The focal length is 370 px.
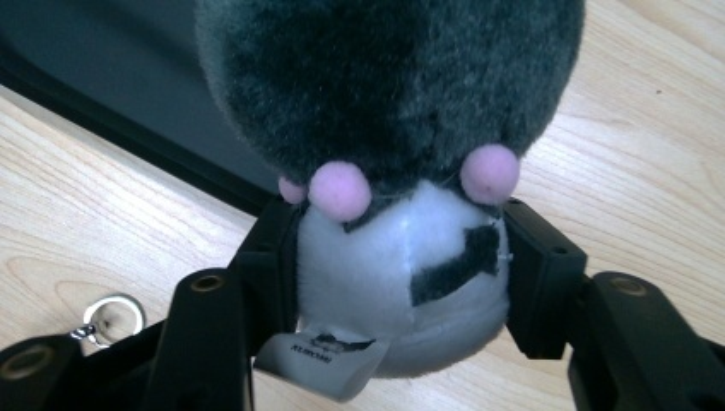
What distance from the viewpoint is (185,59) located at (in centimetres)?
19.9

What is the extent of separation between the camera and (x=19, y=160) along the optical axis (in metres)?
0.203

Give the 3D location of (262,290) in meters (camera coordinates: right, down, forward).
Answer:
(-0.019, 0.016, 0.071)

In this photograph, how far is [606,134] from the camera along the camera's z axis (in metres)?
0.200

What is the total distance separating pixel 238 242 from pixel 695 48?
0.268 metres

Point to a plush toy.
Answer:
[394, 172]

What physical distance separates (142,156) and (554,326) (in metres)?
0.209

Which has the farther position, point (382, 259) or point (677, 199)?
point (677, 199)

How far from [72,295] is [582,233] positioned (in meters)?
0.283

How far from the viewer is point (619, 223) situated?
0.662 feet

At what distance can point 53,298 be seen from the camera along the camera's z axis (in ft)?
0.672

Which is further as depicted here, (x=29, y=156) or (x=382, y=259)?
(x=29, y=156)

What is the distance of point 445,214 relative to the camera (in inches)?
2.65

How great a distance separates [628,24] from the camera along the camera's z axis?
199 millimetres

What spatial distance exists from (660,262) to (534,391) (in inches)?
3.90

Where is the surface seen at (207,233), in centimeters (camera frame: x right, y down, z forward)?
(-8.4, 1.6, 20.3)

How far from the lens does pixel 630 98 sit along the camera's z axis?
20.0 cm
